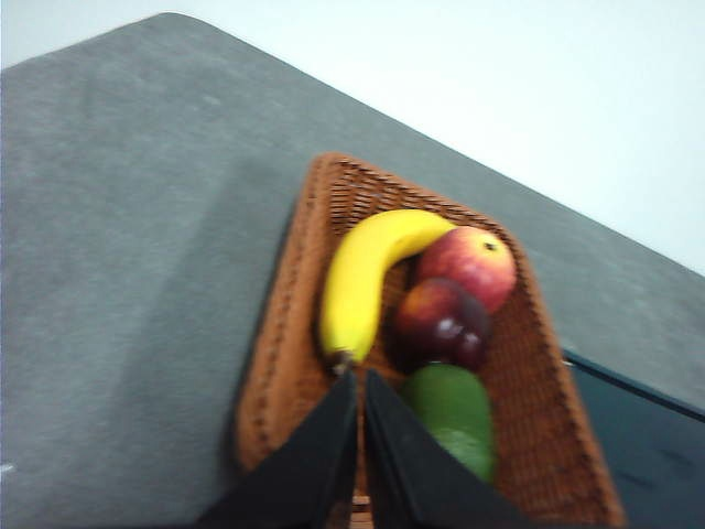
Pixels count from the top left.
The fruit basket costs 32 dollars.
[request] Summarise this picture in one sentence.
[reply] A brown basket holding a banana and other fruit-like items sits on a grey surface, with dark gripper parts at the bottom edge.
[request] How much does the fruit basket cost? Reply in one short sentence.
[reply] It costs 32 dollars.
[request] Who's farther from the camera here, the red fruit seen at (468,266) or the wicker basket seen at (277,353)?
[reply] The red fruit
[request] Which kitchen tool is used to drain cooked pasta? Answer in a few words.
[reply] A colander or strainer
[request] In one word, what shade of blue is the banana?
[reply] Yellow
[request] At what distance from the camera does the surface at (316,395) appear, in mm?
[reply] 286 millimeters
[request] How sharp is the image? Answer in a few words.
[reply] Somewhat soft and slightly blurry.
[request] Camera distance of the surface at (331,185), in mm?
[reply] 386 millimeters
